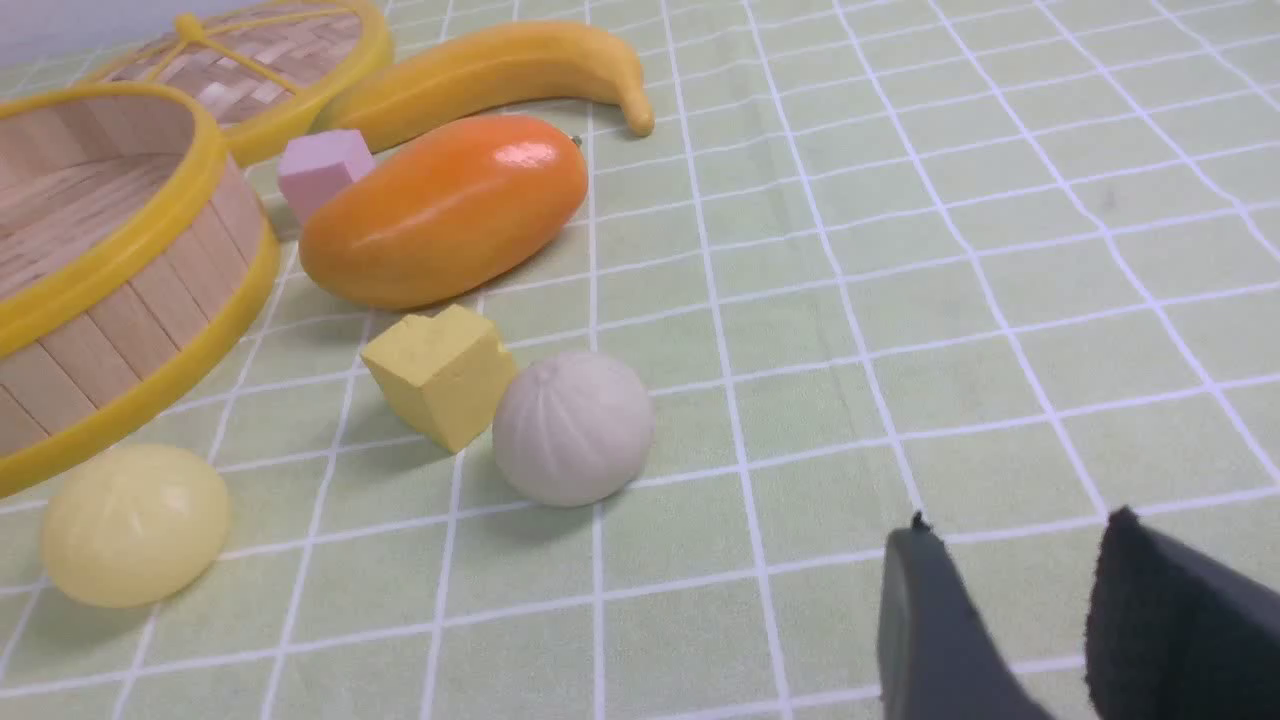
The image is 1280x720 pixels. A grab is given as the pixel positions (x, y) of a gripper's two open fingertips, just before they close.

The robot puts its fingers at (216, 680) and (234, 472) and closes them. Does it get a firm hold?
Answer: No

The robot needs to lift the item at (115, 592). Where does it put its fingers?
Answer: [[47, 630], [257, 466]]

